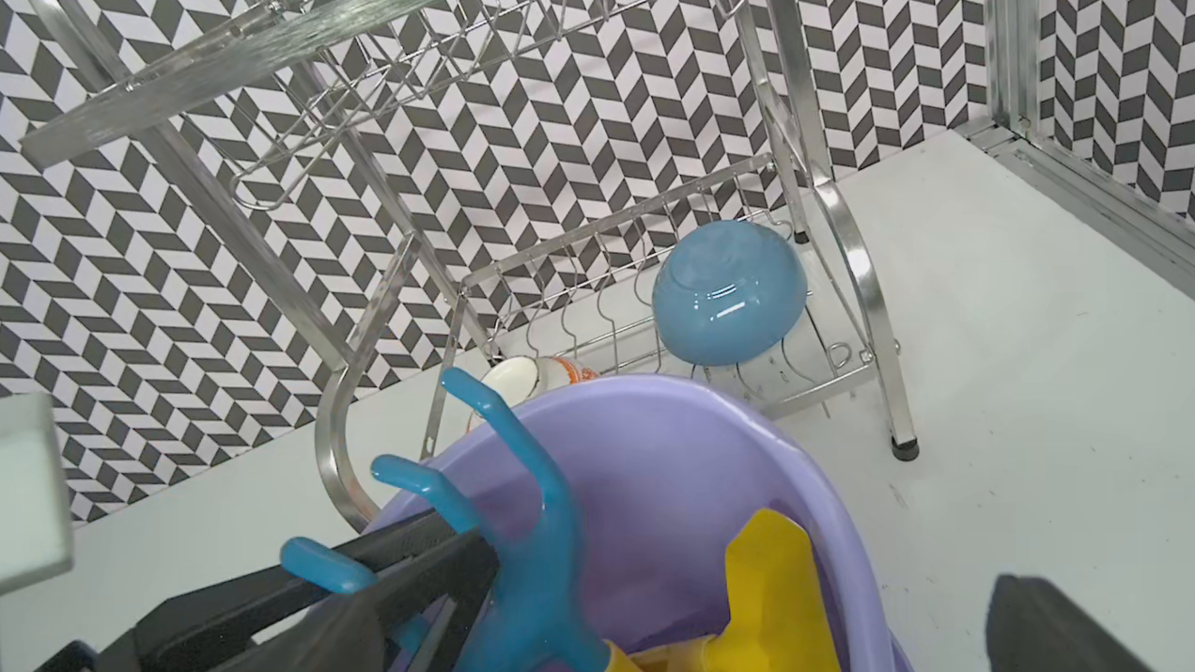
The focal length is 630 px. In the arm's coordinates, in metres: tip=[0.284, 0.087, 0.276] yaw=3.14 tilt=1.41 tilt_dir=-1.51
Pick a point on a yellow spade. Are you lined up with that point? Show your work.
Yellow spade: at (775, 647)
Going straight down, the gripper lands: below the image
Error right in the image: about -0.001 m
Error up in the image: about 0.043 m
Image right, in the arm's axes = (cos(yaw), sin(yaw)) = (cos(3.14), sin(3.14)) = (-1.000, 0.002)
Image up, in the arm's axes = (-sin(yaw), cos(yaw)) = (-0.002, -1.000)
Move = error right * image right + error up * image up = -0.001 * (-1.000, 0.002) + 0.043 * (-0.002, -1.000) = (0.001, -0.043) m
New position = tip + move = (0.284, 0.087) + (0.001, -0.043) = (0.285, 0.044) m
Length of the move = sqrt(0.001^2 + (-0.043)^2) = 0.043 m
Lined up (within 0.02 m)? 0.043 >= 0.02, so no
